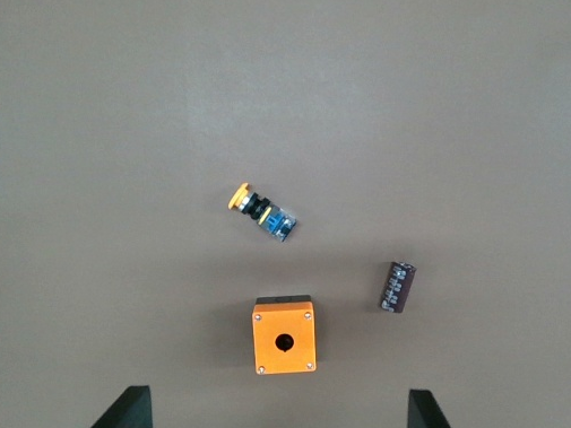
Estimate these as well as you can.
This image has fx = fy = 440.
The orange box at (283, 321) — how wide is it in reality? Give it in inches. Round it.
3 in

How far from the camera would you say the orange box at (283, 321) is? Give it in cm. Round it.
51 cm

